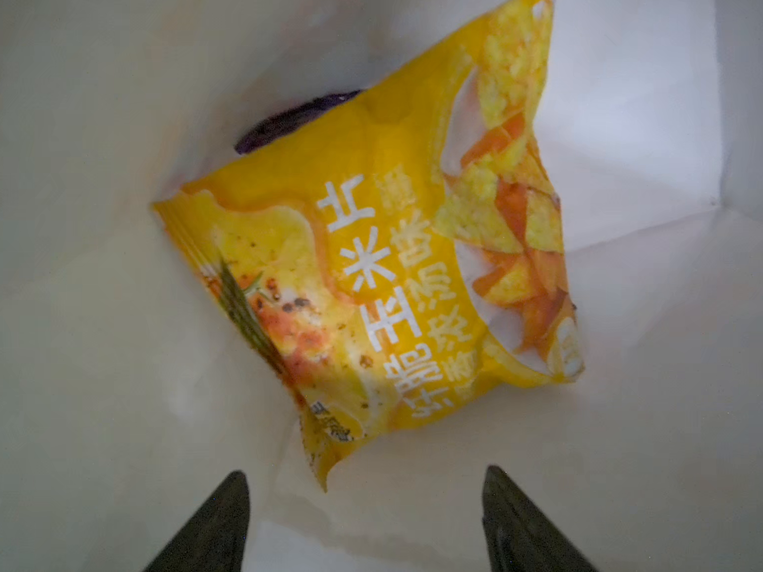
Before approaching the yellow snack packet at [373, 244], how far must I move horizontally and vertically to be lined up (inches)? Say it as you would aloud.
Right: zero inches / up: two inches.
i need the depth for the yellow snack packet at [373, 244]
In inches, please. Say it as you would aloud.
Four inches.
